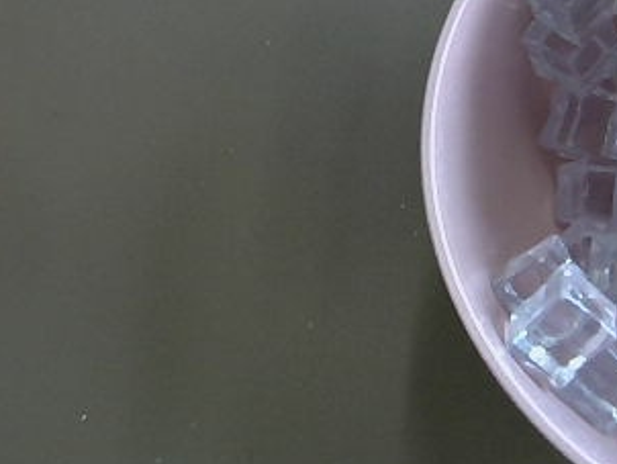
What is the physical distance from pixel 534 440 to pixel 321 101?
142mm

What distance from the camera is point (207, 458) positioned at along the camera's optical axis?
13.54 inches

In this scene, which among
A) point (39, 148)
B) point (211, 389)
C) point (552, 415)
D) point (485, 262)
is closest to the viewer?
point (552, 415)

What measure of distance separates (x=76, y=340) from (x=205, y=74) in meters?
0.11

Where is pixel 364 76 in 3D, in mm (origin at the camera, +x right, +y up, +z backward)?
(21, 59, -354)

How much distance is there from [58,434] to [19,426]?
15 mm

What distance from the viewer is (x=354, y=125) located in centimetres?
35.2

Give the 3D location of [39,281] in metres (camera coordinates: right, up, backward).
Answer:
(-0.101, -0.018, -0.365)

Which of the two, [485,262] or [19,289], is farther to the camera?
[19,289]

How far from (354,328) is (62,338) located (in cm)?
10.9

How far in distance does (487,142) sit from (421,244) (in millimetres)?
65

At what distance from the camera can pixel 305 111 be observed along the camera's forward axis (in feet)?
1.17

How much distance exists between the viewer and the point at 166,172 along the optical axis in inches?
14.28

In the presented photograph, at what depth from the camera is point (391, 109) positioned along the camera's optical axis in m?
0.35

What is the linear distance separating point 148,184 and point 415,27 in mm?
118

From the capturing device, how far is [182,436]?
346 mm

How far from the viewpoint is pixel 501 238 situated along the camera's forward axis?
0.29 meters

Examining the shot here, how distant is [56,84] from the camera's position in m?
0.38

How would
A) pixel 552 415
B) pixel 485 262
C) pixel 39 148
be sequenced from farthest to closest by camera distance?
pixel 39 148 > pixel 485 262 > pixel 552 415

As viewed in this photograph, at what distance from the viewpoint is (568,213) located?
1.017ft

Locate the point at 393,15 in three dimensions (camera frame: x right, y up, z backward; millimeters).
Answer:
(33, 83, -356)

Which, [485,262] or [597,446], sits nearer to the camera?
[597,446]

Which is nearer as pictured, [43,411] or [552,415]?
[552,415]
